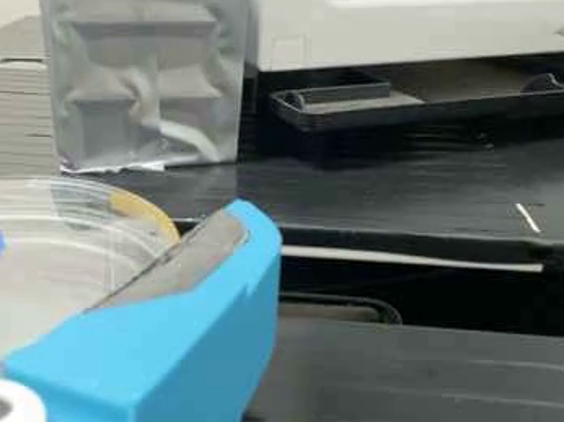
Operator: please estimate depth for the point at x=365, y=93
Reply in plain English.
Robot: 38.0 cm from the camera.
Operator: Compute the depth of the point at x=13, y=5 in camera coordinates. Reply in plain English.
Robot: The point at x=13, y=5 sits about 90.2 cm away.
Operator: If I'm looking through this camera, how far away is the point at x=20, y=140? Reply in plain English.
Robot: I'd say 37.0 cm.
